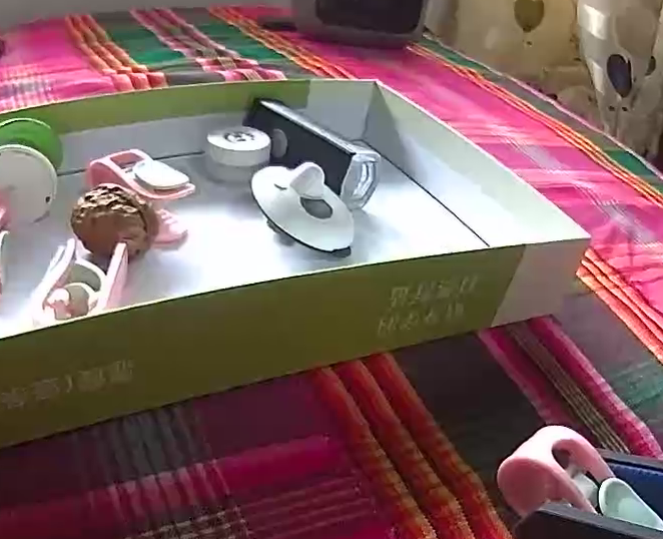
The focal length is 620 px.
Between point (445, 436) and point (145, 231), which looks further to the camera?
point (145, 231)

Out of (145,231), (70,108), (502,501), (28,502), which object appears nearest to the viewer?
(28,502)

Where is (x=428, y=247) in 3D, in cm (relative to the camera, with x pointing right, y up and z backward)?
(3.8, 0.9, -24.5)

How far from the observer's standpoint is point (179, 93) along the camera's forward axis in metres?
0.26

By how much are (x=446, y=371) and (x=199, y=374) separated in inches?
3.09

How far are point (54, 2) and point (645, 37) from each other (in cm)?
63.9

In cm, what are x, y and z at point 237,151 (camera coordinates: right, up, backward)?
(-3.7, 4.9, -24.8)

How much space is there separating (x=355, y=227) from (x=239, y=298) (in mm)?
108

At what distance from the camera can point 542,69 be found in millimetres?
795

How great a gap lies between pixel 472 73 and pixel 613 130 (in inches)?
9.58

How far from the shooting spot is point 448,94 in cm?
44.3

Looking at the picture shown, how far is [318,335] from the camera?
168mm

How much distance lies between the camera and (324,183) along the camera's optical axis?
25.0cm

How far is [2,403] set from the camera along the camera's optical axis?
0.13 metres

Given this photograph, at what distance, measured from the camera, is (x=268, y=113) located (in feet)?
0.88

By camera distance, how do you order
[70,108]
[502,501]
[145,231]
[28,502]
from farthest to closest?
1. [70,108]
2. [145,231]
3. [502,501]
4. [28,502]

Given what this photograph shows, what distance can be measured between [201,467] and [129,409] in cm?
2.4

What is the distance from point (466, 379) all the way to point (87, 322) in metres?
0.12

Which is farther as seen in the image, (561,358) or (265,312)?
(561,358)

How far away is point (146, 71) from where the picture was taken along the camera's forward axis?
15.07 inches

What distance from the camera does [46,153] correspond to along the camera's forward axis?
0.22 m

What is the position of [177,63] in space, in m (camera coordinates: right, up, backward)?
(-0.099, 0.145, -0.399)
